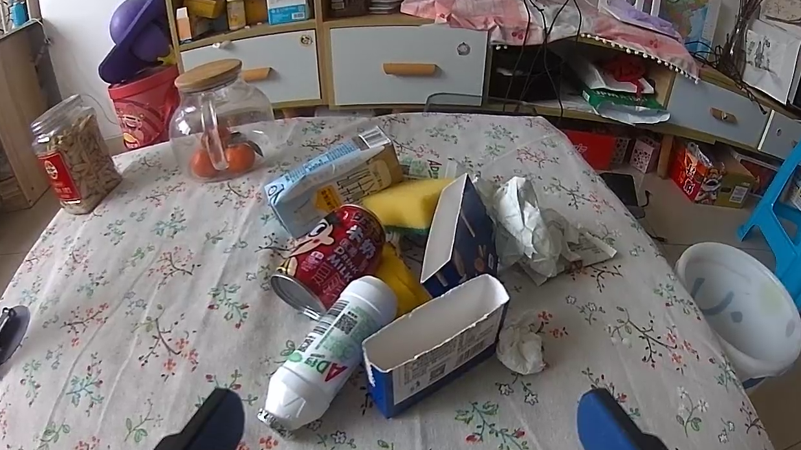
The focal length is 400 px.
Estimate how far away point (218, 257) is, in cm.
33.0
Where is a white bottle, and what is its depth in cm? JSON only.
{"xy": [332, 346], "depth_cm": 22.7}
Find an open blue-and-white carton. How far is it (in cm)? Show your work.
Pixel: (437, 353)
Endpoints: (370, 384), (508, 294)
Apparent span = √((508 − 370)² + (384 − 294)²) = 165 px
True span ≈ 9.5 cm
Depth = focal length × true span ÷ apparent span = 400 × 9.5 ÷ 165 = 23.0 cm
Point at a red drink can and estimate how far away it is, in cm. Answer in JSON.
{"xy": [330, 257], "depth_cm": 26.8}
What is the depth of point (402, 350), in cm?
20.8
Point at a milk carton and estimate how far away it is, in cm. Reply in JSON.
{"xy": [332, 178], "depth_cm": 33.0}
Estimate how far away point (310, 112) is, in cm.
94.0
